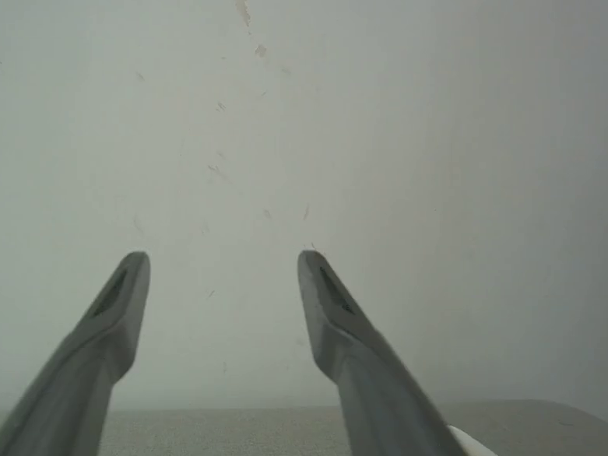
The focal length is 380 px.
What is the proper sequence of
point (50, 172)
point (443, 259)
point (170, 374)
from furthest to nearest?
point (443, 259) → point (170, 374) → point (50, 172)

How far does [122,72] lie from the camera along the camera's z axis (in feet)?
1.583

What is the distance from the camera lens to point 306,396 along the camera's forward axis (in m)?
0.674

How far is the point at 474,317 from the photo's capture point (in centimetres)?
74.2

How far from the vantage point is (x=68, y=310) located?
52.2 centimetres

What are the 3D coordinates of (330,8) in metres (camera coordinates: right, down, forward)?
(0.039, -0.319, 0.554)

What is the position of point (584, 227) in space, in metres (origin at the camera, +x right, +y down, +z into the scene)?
(0.498, -0.002, 0.767)

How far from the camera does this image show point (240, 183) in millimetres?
562

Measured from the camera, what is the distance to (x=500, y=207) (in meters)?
0.704

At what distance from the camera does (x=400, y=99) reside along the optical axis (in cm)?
61.1

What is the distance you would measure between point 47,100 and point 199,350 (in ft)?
1.423

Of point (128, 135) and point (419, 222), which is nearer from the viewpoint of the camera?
point (128, 135)

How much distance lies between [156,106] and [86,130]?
0.336ft

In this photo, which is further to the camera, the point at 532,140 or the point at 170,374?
the point at 532,140

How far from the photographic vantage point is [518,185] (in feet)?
2.312

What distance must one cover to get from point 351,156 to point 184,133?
0.255 metres

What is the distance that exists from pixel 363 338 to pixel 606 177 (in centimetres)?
87.0

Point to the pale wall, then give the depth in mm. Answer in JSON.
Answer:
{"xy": [239, 92], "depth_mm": 536}
